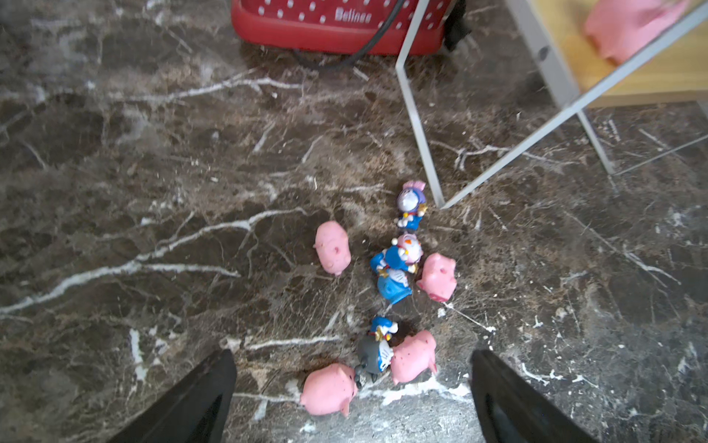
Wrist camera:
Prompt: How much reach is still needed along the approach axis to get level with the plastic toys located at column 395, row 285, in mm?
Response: Approximately 116 mm.

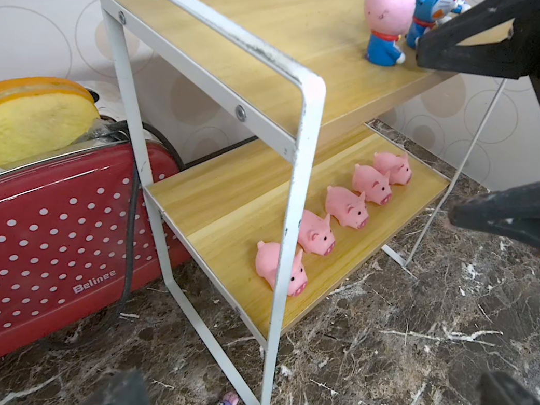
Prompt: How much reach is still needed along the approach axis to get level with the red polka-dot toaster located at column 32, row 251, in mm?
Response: Approximately 205 mm.

